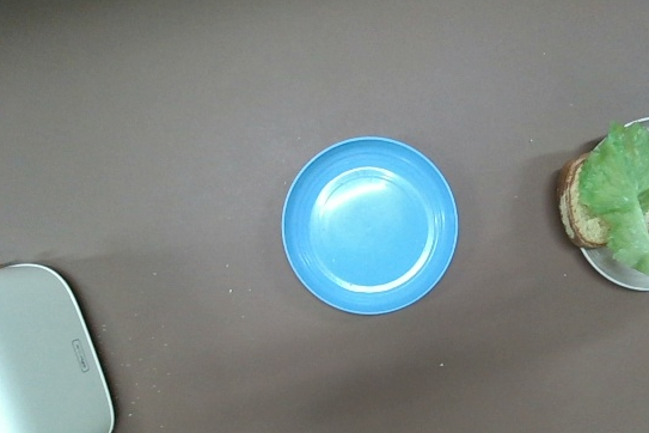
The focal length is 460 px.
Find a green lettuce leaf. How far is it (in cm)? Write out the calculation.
Pixel: (626, 174)
Edge pixels: (618, 260), (629, 125)
Apparent size = sqrt((629 - 618)**2 + (260 - 125)**2) = 135 px
Actual size ~ 14.7 cm
Depth = focal length * actual size / apparent size = 460 * 14.7 / 135 = 50.1 cm
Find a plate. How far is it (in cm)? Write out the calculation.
Pixel: (368, 212)
Edge pixels: (369, 136), (369, 313)
Apparent size = 313 - 136 = 177 px
Actual size ~ 19.9 cm
Depth = focal length * actual size / apparent size = 460 * 19.9 / 177 = 51.7 cm
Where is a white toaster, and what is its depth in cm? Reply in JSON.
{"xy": [40, 412], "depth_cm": 42.8}
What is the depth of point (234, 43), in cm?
51.6
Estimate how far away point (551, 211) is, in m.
0.55
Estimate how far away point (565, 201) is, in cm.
50.2
